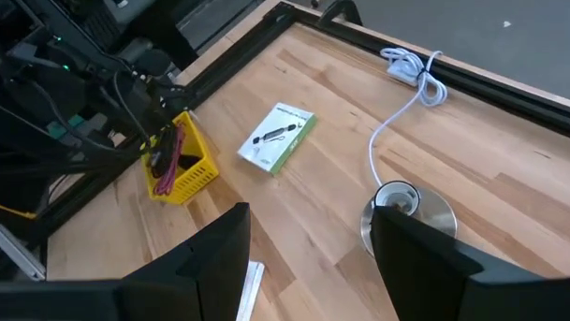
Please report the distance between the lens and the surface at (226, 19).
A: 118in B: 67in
A: 118in
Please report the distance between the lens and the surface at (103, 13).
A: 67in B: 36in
B: 36in
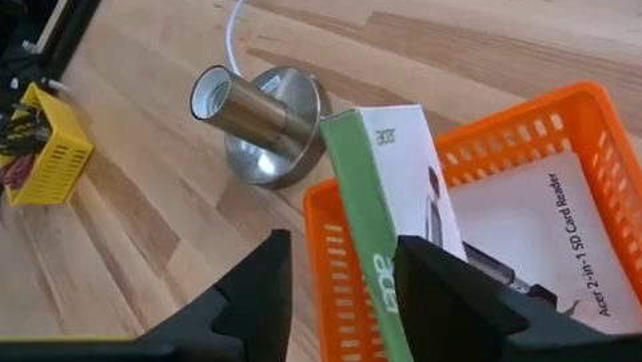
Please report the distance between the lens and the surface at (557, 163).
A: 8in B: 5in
A: 8in
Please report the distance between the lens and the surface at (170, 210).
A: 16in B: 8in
A: 16in
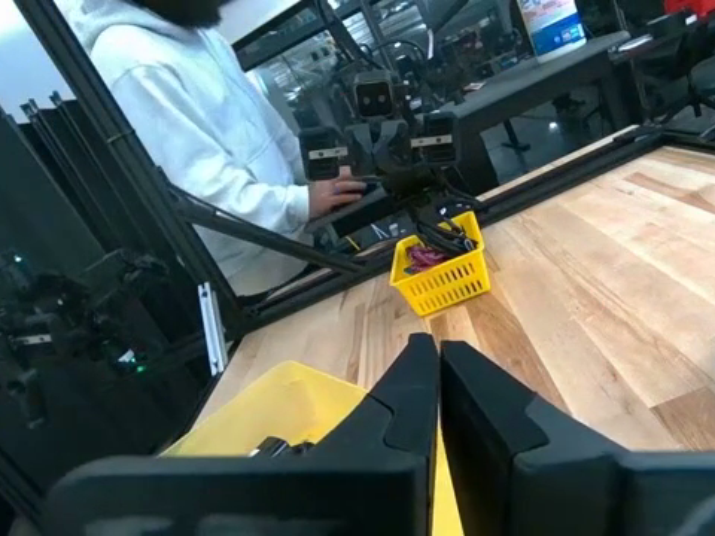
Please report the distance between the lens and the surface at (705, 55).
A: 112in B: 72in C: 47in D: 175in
A: 112in
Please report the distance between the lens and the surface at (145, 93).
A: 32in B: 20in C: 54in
A: 32in
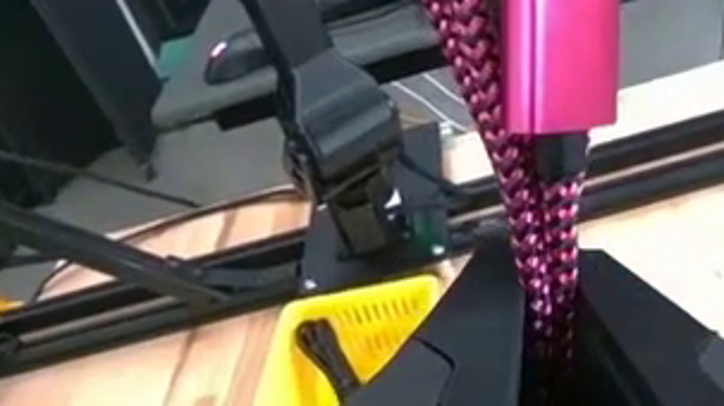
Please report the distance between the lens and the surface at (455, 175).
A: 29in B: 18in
A: 29in
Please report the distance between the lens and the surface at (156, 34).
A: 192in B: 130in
B: 130in
